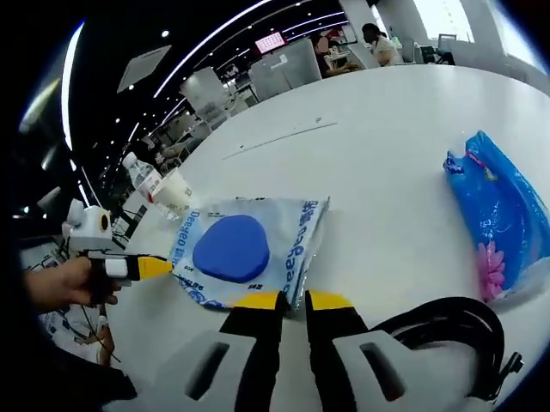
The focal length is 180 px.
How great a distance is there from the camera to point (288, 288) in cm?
12.8

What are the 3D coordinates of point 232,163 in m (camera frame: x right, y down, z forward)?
(-0.130, -0.104, 0.385)

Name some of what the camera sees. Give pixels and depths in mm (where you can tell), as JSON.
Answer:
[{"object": "thin ruler", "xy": [275, 137], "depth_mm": 370}, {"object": "blue packet", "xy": [498, 215]}, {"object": "table", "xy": [387, 129], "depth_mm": 224}]

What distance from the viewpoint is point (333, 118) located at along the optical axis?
320 mm

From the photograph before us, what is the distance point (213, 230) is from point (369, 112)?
0.33m

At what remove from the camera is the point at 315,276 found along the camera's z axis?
13.7 cm

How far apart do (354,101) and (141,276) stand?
508mm

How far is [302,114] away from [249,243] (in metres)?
0.37

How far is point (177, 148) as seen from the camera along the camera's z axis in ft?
10.33

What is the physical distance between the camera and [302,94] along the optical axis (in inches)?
23.33

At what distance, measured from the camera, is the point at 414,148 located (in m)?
0.18

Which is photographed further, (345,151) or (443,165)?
(345,151)

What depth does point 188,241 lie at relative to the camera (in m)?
0.22

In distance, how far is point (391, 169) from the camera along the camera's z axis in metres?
0.17

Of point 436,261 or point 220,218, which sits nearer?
point 436,261

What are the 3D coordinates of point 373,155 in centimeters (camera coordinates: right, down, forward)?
(10.2, -6.6, 20.0)

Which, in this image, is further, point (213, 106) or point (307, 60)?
point (213, 106)

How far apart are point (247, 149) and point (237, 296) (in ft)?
1.11
